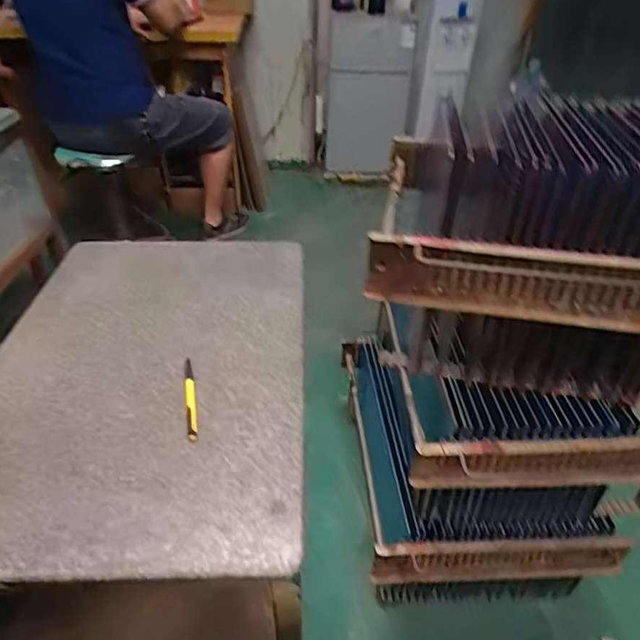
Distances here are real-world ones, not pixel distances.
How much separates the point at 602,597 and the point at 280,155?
2295mm

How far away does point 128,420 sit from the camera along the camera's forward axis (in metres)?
0.586

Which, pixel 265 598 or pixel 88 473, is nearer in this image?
pixel 88 473

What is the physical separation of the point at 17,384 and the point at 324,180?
200.3cm

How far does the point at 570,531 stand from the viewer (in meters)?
0.775

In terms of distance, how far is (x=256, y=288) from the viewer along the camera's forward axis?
804 millimetres

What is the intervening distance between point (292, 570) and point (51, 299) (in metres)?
0.596

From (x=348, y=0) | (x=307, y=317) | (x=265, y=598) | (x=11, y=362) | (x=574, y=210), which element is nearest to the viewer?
(x=574, y=210)

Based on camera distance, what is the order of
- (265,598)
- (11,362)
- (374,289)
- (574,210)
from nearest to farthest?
(574,210)
(374,289)
(11,362)
(265,598)

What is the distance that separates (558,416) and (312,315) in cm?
121.3

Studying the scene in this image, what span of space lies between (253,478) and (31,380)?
0.334 metres

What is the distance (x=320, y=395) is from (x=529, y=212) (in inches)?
34.79

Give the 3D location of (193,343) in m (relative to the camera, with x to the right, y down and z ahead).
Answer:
(-0.176, 0.033, 0.692)

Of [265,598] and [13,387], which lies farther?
[265,598]

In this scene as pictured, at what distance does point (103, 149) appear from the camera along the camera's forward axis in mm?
1422

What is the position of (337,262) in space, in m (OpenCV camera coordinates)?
(0.059, -0.197, 1.704)

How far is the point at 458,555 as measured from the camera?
0.786 m

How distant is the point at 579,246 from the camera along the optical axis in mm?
535

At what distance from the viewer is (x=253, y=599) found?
75.6 cm

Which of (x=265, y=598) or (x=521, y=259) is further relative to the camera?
(x=265, y=598)

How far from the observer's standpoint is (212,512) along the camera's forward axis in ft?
1.619

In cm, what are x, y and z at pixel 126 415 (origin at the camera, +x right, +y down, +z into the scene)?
(-23.1, 11.3, 59.0)

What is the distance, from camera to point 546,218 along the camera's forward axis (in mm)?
531
